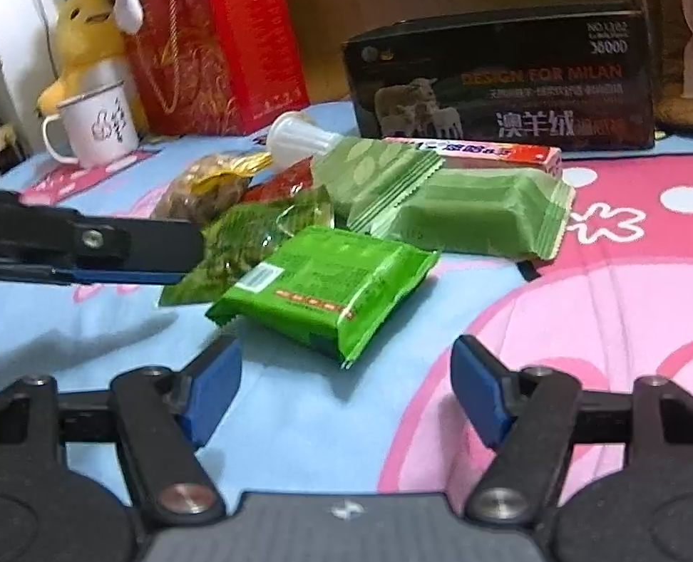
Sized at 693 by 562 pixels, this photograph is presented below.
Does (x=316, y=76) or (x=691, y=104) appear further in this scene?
(x=316, y=76)

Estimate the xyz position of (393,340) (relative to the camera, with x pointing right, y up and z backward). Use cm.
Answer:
(1.8, -2.2, -19.7)

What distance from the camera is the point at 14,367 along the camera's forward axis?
23.9cm

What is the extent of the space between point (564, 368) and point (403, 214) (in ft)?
0.37

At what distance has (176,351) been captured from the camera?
0.735ft

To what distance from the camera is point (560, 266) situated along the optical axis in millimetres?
205

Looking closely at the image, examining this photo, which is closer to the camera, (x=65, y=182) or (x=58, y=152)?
(x=65, y=182)

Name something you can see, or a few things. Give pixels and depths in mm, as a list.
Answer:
- black box (500,85): 301 mm
- bright green packet (329,284): 200 mm
- red gift box (222,42): 468 mm
- pale green wafer pack (485,213): 223 mm
- white mug (93,120): 539 mm

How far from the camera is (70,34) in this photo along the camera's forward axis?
557 millimetres

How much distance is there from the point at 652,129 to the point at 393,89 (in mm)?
170

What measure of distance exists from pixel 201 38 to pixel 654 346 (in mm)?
489

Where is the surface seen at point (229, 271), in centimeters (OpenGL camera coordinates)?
(-5.6, 0.4, -25.5)

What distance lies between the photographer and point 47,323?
27.2cm

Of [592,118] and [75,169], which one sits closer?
[592,118]

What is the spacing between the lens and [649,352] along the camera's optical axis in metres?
0.15

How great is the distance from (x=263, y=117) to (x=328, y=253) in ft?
1.17

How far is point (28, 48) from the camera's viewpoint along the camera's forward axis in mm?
756

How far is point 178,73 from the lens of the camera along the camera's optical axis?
21.09 inches
